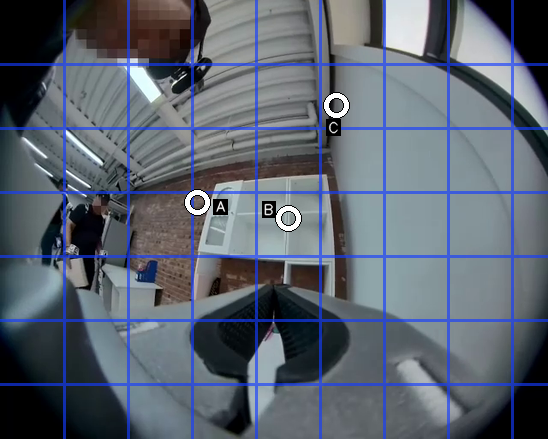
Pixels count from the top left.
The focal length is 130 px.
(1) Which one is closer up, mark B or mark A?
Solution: Mark B is closer to the camera.
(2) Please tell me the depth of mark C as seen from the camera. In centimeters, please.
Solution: Roughly 94.8 centimeters from the viewpoint.
